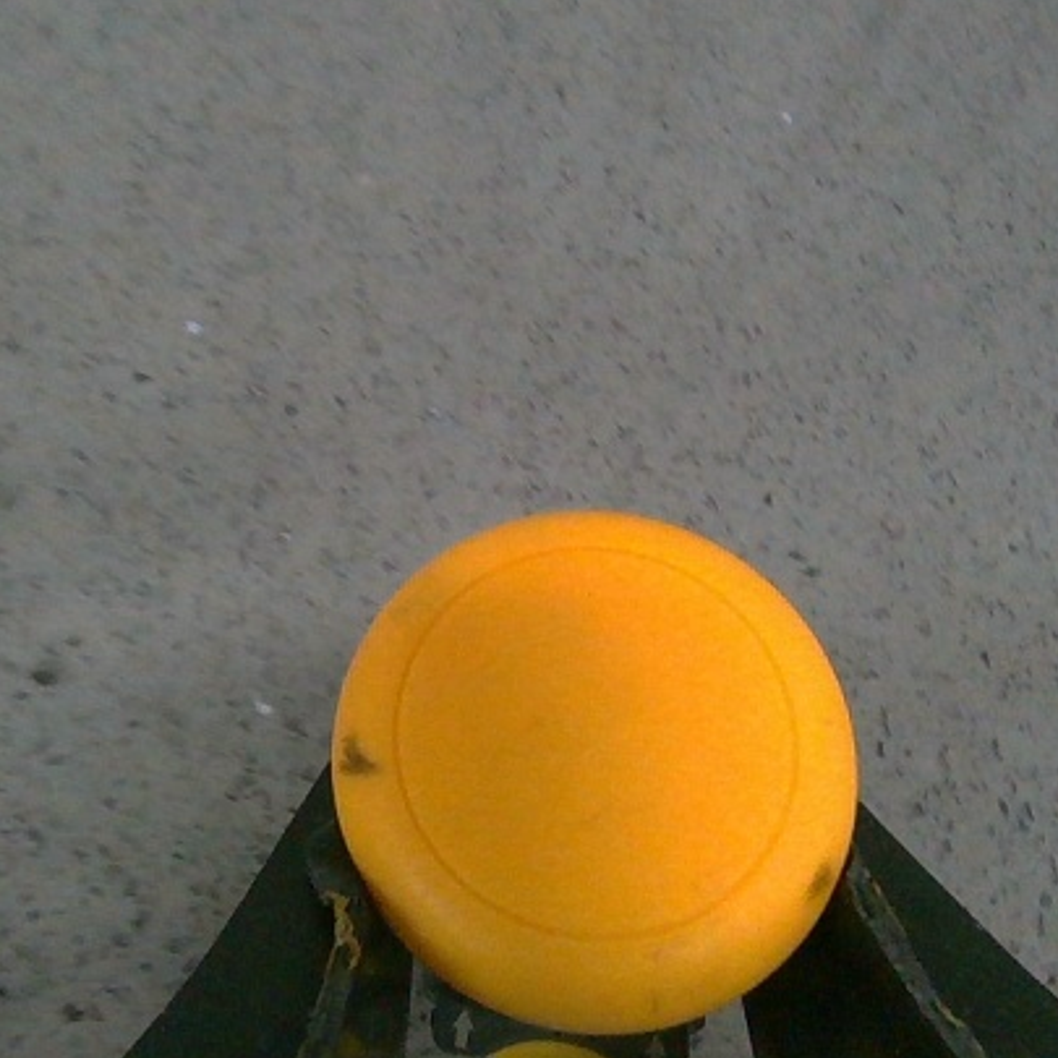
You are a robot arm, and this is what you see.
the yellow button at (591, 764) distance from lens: 7.1 cm
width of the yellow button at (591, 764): 3.7 cm
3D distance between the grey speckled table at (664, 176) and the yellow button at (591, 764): 22.4 cm
